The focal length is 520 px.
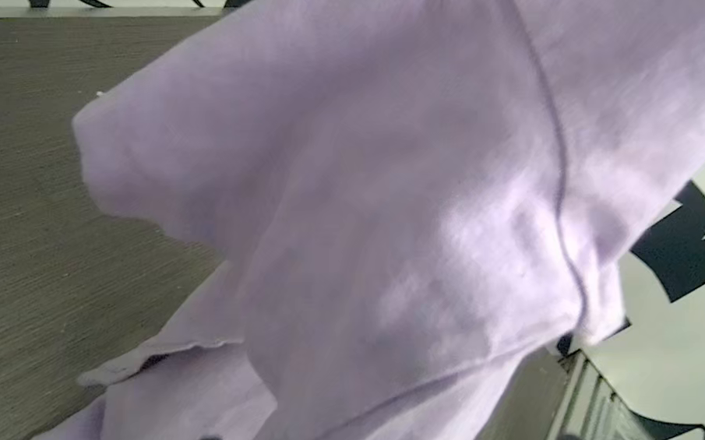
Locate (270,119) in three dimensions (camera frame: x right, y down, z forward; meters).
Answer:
(-0.026, -0.031, 0.170)

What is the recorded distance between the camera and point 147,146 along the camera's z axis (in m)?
0.189

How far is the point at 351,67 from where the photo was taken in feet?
0.492

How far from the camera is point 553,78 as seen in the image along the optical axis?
0.119 m

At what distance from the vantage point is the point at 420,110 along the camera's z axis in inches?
5.41

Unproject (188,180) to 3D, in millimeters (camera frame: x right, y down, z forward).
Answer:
(-60, -15, 196)

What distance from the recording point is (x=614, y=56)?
0.116m

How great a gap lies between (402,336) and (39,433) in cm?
35.4

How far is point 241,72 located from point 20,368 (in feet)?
1.102

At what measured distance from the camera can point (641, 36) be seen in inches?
4.50

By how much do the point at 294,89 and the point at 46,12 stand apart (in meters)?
0.572

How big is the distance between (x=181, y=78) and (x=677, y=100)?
0.144 meters

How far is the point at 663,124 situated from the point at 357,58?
3.18 inches

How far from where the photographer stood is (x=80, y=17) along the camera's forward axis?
605 millimetres

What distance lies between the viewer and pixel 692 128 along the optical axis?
0.114m

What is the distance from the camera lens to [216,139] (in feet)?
0.593

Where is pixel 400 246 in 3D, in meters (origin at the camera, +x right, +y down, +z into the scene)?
(0.012, 0.006, 0.131)

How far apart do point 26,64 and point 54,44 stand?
1.84 inches
